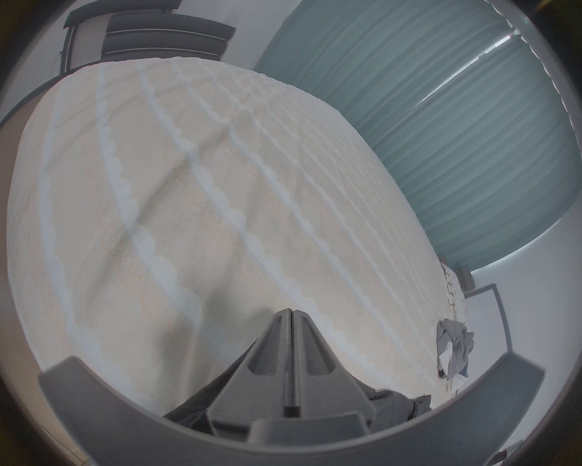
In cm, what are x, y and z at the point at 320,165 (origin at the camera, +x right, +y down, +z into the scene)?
(6.2, -13.6, 30.0)

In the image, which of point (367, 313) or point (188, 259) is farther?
point (367, 313)

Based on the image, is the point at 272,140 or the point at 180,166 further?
the point at 272,140

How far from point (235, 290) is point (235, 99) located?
0.333 metres

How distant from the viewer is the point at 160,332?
0.075m

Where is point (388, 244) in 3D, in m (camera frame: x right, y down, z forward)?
(0.241, 0.029, 0.344)

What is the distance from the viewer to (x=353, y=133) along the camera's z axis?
0.807 metres

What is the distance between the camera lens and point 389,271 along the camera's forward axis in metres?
0.292

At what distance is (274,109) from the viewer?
0.309 meters

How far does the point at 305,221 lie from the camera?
202 millimetres

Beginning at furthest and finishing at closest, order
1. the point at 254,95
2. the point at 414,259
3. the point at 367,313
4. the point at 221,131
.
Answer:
1. the point at 414,259
2. the point at 254,95
3. the point at 367,313
4. the point at 221,131

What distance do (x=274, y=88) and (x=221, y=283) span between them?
56.7 centimetres

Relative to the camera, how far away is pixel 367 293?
0.715 ft

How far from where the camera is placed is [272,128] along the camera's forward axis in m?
0.261

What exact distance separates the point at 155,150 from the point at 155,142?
1.3 centimetres

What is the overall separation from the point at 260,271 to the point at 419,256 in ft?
2.228

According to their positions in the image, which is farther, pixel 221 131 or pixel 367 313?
pixel 367 313

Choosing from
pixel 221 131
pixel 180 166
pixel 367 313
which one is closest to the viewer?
pixel 180 166

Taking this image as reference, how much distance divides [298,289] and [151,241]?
0.137 meters

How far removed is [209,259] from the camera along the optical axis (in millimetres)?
117

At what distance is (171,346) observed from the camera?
0.247 ft

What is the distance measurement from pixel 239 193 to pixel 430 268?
882 millimetres

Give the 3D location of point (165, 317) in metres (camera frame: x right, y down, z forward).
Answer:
(-0.084, 0.057, 0.082)
